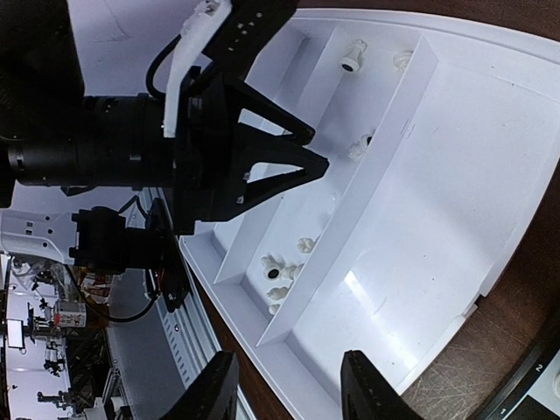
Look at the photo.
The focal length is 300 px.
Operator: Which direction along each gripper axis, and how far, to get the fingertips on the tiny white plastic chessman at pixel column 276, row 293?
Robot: Go 0.8 cm left, 6.9 cm down and 12.3 cm forward.
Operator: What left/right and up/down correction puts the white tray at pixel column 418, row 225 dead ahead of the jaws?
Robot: 8.4 cm right and 0.6 cm up, roughly.
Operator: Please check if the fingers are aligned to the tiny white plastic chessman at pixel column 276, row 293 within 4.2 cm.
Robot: no
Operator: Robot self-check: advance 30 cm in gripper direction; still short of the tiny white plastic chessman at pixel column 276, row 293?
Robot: no
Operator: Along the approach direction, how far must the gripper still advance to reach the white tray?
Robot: About 9.5 cm, forward only.
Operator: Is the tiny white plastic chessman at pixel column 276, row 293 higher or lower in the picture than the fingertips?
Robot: The tiny white plastic chessman at pixel column 276, row 293 is higher in the picture.
